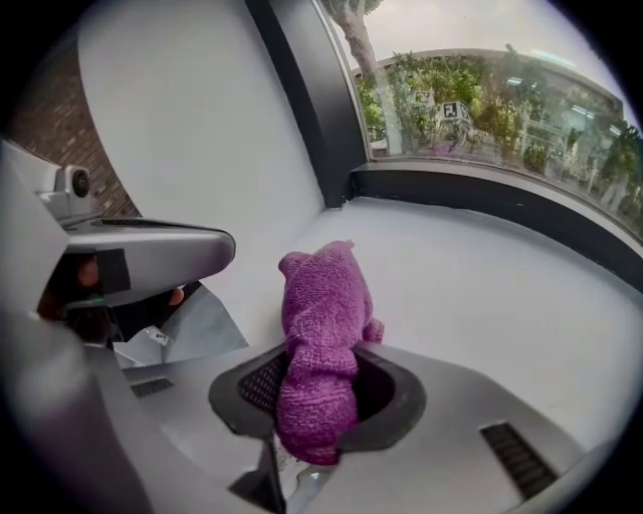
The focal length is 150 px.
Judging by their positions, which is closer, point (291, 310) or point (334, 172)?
point (291, 310)

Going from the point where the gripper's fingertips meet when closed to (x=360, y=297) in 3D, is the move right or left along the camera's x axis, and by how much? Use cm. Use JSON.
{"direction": "right", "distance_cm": 3.1}

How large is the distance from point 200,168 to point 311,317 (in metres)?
0.205

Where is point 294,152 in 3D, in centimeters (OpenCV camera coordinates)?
(-4.3, -17.4, 21.4)

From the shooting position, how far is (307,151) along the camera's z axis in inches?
8.76

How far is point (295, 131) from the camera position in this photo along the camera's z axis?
0.657 feet

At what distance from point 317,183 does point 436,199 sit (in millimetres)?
201

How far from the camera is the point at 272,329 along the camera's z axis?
0.147 m

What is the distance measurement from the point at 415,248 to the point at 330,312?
0.138 m

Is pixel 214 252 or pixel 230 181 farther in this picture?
pixel 230 181

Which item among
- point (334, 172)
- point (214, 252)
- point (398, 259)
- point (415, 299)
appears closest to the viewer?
point (214, 252)

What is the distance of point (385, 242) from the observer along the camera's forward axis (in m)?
0.180

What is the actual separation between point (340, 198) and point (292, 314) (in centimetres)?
23.3

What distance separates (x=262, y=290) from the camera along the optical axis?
7.36 inches

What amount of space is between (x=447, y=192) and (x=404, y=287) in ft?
0.533

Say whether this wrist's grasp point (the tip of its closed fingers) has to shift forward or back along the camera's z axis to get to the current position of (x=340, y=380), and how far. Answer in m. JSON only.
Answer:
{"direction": "back", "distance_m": 0.050}

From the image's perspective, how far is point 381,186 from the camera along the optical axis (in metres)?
0.237

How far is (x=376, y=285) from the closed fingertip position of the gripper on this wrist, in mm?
78

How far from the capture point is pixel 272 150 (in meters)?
0.189

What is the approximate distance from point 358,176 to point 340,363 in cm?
28.2

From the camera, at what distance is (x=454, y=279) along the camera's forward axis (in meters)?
0.117

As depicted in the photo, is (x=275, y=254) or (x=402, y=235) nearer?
(x=402, y=235)

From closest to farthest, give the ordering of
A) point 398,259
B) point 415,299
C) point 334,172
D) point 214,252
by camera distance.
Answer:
point 214,252
point 415,299
point 398,259
point 334,172

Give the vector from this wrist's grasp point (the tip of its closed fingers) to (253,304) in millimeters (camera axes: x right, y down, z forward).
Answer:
(-77, 2, 69)

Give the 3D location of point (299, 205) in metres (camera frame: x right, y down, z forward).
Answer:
(-0.038, -0.095, 0.253)

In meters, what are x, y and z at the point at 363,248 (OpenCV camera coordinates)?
(0.052, -0.014, 0.187)

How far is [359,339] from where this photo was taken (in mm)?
78
